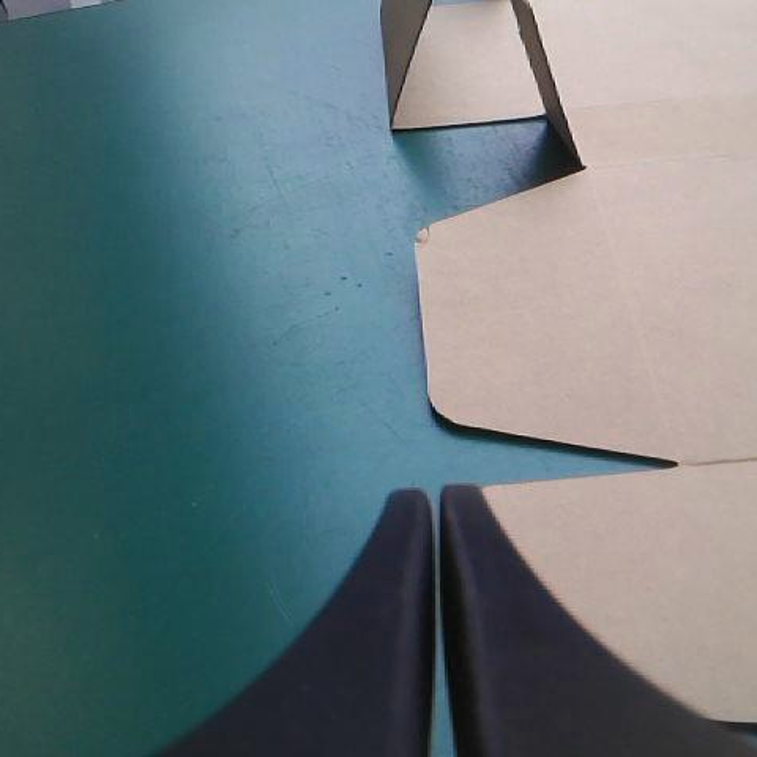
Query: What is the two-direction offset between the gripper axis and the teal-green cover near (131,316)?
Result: 5.9 in to the left; 2.3 in down
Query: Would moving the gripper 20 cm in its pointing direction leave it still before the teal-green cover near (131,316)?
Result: Yes
